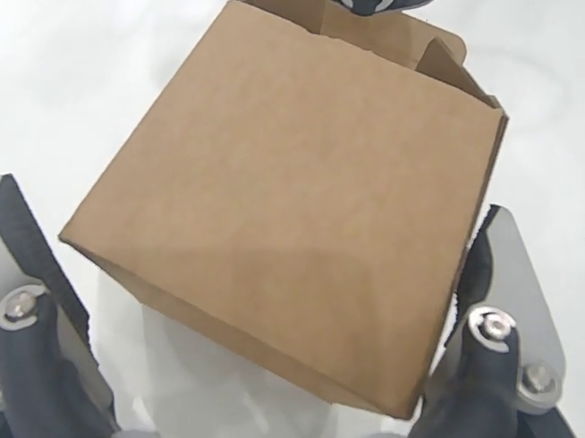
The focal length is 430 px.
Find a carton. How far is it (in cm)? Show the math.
Pixel: (293, 200)
Edges: (159, 96), (463, 256)
Apparent span = √((463 − 159)² + (256 − 96)²) = 344 px
Physical span ≈ 8.0 cm
Distance from the camera = focal length × physical span / apparent span = 430 × 8.0 / 344 = 10.0 cm
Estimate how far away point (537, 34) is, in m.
0.23
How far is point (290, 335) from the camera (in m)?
0.08
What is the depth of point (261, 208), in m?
0.09
